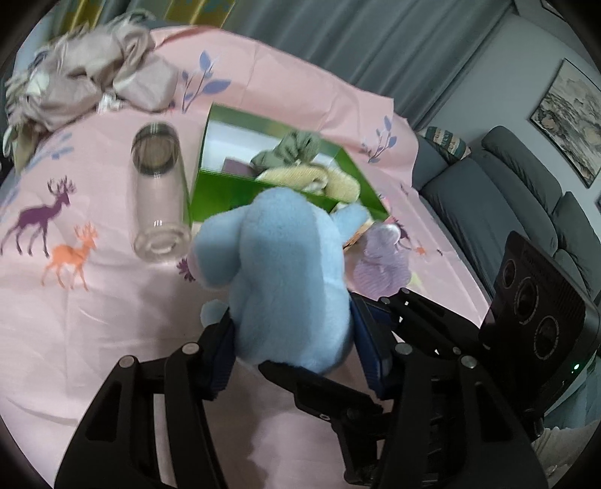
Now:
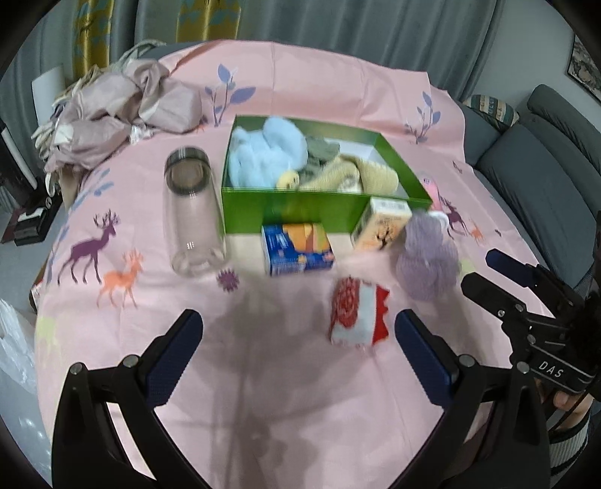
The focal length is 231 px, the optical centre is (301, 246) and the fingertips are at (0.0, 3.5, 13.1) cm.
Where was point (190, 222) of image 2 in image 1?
[153, 202]
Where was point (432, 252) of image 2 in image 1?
[387, 259]
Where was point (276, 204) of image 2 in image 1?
[244, 196]
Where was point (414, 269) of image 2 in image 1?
[370, 274]
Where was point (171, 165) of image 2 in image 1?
[141, 138]
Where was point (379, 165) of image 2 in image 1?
[343, 175]
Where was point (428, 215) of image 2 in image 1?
[384, 227]
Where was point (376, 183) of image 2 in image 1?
[339, 191]
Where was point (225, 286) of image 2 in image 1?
[186, 275]
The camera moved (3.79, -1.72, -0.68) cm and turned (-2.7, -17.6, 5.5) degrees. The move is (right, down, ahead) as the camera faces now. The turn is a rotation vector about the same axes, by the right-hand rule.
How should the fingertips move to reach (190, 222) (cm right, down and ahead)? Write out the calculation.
Same point in image 1: (153, 202)
Lens distortion: too large to triangulate
Depth by eye ≈ 26.3 cm
Right of the camera ≈ -13.8 cm
Down from the camera ≈ -3.0 cm
Offset = (right, down, depth) − fingertips = (-13.8, -3.0, 26.3) − (0.0, 3.5, 13.1) = (-13.8, -6.5, 13.2) cm
Between the fingers? no
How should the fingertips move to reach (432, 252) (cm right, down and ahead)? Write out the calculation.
Same point in image 1: (387, 259)
Lens distortion: too large to triangulate
Depth by eye ≈ 24.4 cm
Right of the camera ≈ 15.7 cm
Down from the camera ≈ 0.7 cm
Offset = (right, down, depth) − fingertips = (15.7, 0.7, 24.4) − (0.0, 3.5, 13.1) = (15.7, -2.8, 11.3) cm
Between the fingers? no
